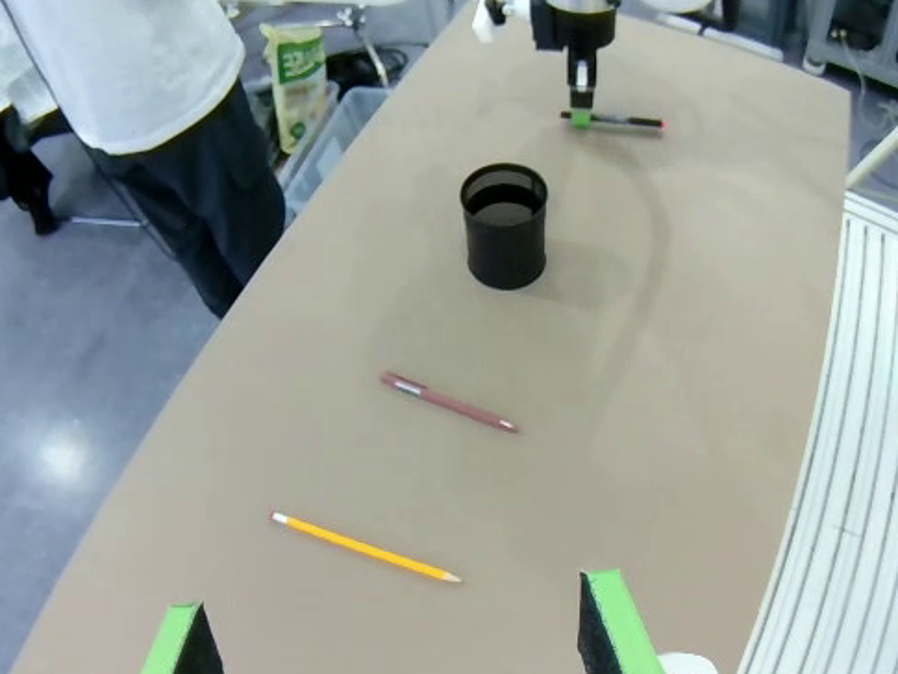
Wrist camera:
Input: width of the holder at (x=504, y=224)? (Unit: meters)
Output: 0.076 m.
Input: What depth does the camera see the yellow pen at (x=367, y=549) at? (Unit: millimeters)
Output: 581 mm.
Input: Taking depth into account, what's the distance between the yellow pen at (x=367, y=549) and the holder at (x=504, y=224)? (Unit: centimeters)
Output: 31.5 cm.
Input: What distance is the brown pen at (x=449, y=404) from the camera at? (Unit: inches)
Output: 24.7 in.
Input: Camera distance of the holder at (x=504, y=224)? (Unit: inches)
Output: 23.1 in.
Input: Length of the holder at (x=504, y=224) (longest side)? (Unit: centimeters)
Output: 12.7 cm.
